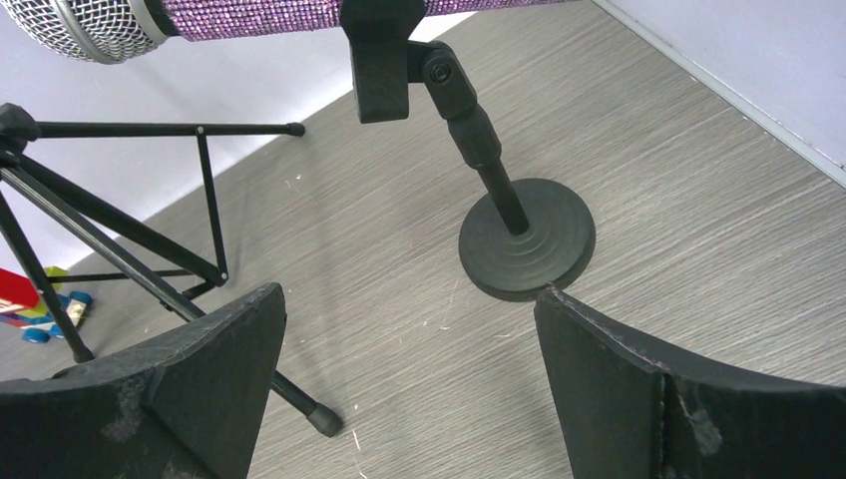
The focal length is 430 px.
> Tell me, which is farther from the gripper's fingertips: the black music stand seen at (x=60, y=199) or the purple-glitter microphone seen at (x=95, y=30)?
the black music stand
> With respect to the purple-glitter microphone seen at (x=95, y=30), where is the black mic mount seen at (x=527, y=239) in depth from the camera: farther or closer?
farther
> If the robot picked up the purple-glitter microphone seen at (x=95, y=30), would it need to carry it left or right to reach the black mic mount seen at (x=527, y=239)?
right
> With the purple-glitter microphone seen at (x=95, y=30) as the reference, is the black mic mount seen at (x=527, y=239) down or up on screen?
down
